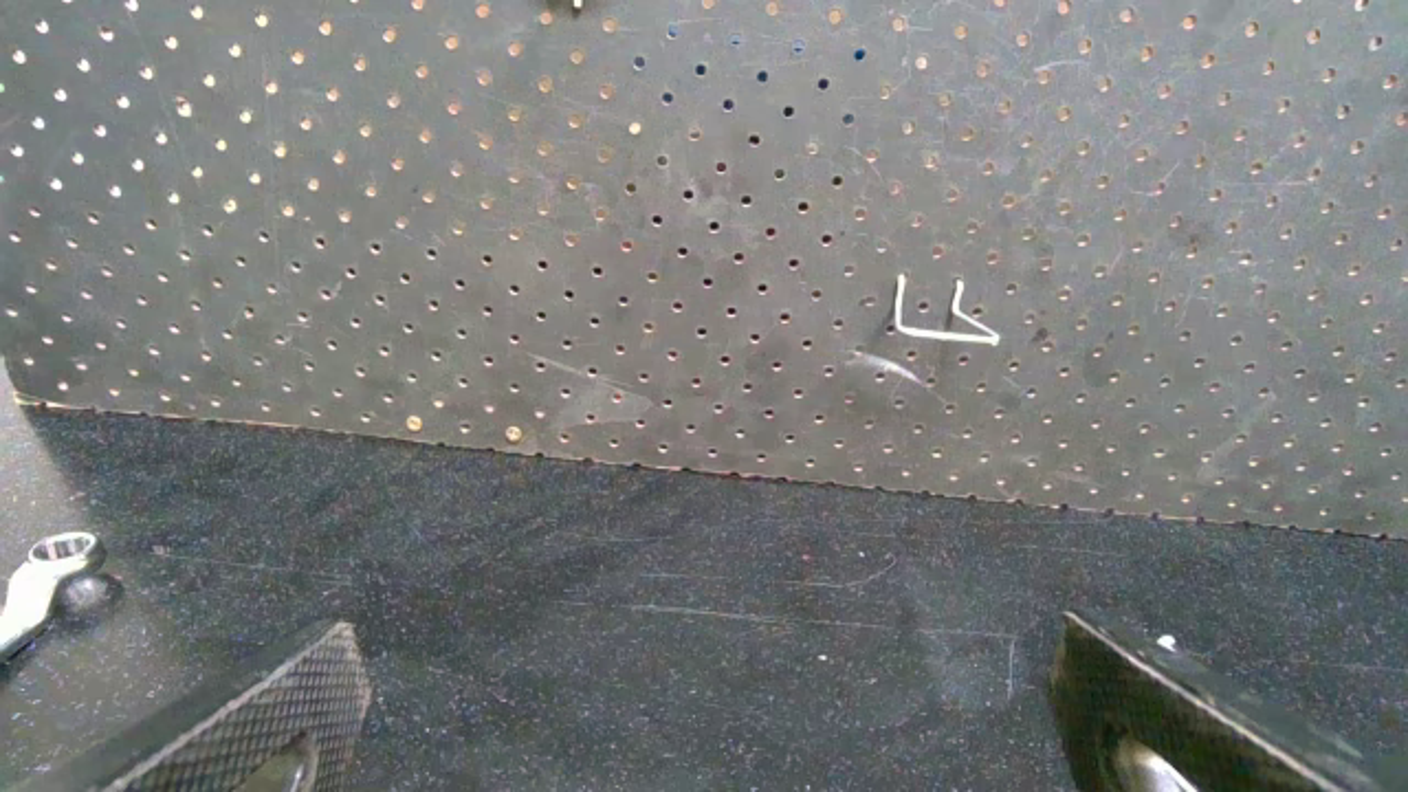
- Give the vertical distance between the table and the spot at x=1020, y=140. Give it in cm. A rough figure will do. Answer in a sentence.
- It's 18cm up.
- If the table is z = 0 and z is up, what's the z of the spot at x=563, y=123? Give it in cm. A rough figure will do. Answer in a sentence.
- It's 17cm up.
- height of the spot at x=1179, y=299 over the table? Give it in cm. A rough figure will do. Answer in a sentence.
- Its height is 12cm.
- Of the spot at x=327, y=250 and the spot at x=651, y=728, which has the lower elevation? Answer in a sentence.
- It's the spot at x=651, y=728.
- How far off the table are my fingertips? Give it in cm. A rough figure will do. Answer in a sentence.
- The tips are 16cm up.
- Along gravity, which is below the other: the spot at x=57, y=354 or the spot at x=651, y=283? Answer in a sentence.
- The spot at x=57, y=354 is lower.
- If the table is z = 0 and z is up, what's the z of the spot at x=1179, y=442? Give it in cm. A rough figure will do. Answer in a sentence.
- It's 4cm up.
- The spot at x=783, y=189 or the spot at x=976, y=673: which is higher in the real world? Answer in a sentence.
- The spot at x=783, y=189 is higher.
